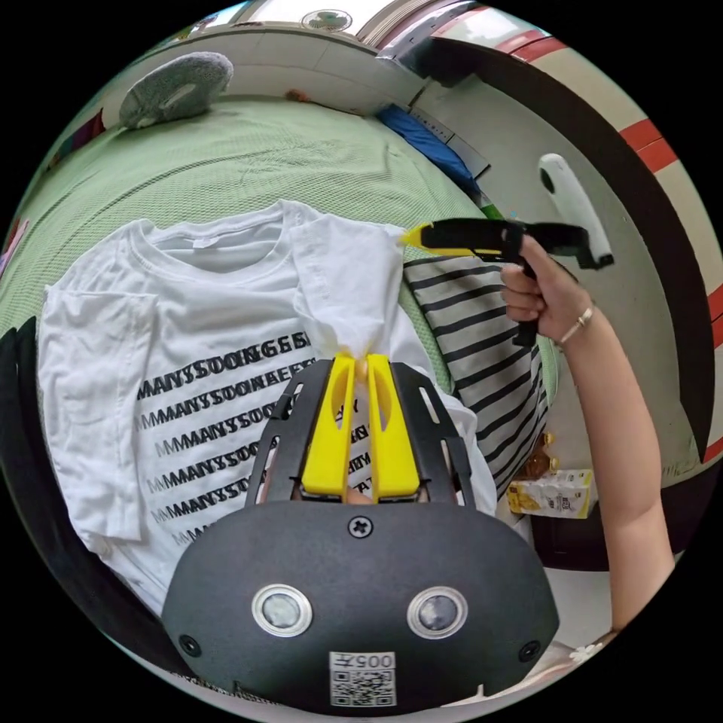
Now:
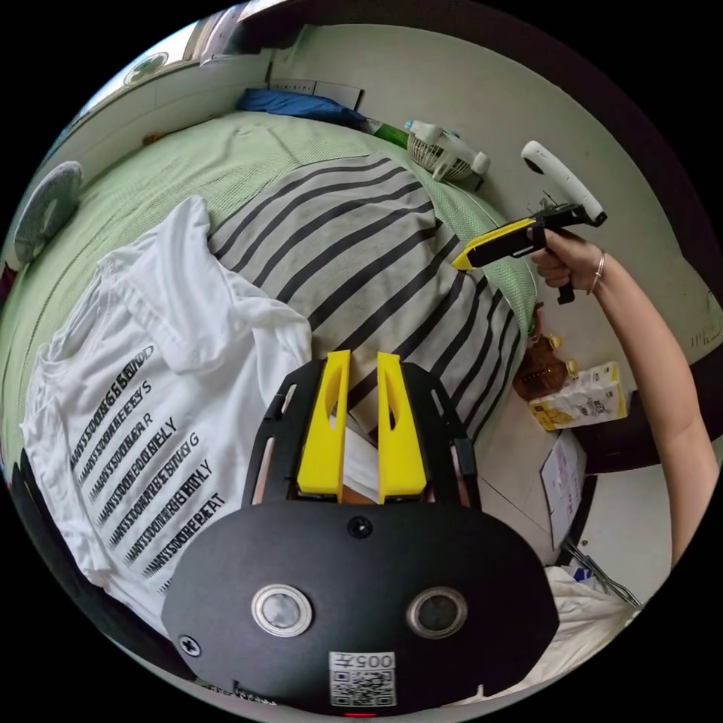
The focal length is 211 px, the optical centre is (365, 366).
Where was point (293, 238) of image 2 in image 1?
[480, 316]
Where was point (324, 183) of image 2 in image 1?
[496, 280]
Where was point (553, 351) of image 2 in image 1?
[544, 445]
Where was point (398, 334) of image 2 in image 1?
[512, 405]
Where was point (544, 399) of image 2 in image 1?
[521, 483]
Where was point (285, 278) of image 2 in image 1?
[471, 341]
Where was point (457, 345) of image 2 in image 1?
[527, 420]
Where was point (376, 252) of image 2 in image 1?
[514, 350]
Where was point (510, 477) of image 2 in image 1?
hidden
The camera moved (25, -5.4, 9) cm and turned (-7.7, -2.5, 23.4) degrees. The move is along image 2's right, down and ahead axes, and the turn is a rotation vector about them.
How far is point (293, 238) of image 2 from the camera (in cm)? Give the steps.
In image 1: (480, 316)
Lens distortion: too large to triangulate
Depth by eye ≈ 22.7 cm
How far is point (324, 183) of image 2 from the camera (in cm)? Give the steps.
In image 1: (496, 280)
Lens distortion: too large to triangulate
Depth by eye ≈ 24.2 cm
